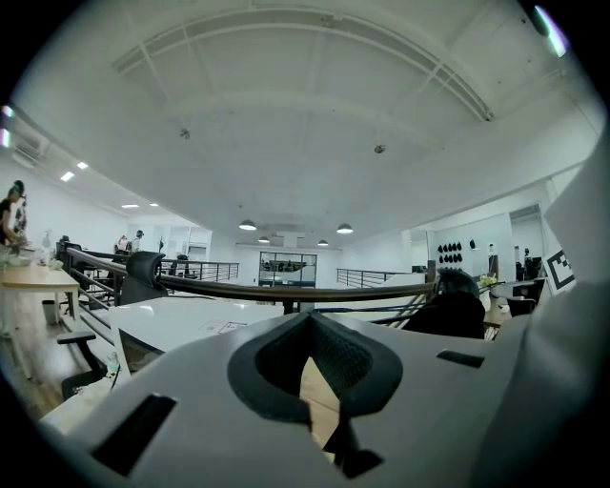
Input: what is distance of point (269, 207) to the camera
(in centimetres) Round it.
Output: 461 cm
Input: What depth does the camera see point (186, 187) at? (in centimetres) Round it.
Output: 266 cm
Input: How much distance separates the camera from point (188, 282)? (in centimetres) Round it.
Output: 64 cm
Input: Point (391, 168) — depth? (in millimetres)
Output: 2829 mm
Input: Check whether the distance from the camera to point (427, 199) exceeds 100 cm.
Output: Yes
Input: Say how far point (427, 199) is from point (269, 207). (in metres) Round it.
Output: 4.40 m
